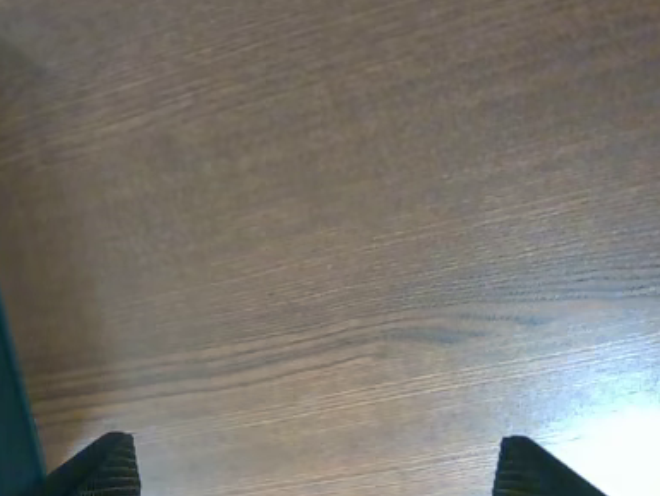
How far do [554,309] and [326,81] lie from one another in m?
0.191

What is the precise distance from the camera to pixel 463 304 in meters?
0.337

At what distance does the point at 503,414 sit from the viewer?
341 mm

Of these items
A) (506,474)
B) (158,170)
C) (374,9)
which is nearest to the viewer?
(506,474)

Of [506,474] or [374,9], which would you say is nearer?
[506,474]

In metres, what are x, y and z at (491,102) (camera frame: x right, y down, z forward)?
(0.093, -0.084, 0.325)

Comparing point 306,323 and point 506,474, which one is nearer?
point 506,474

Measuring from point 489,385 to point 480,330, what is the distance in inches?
1.36

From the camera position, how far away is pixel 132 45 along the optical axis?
344mm

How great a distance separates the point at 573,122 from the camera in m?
0.321

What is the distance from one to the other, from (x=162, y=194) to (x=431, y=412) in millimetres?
217

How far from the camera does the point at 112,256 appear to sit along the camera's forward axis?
358 mm

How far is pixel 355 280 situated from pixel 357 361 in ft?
0.167

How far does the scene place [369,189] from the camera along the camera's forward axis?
337 mm

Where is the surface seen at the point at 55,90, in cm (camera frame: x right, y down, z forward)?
(-17.6, -10.1, 35.2)

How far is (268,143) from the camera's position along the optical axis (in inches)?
13.41

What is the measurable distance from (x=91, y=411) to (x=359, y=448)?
18.2cm

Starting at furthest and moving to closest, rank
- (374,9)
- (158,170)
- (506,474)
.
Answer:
(158,170) > (374,9) > (506,474)

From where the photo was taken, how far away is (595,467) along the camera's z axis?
0.338 m

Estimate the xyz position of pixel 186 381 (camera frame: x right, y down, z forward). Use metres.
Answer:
(-0.094, 0.088, 0.361)

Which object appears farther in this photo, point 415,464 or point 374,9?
point 415,464

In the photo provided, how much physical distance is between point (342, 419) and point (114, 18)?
28.9 cm

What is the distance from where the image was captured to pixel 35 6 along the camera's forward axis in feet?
1.142
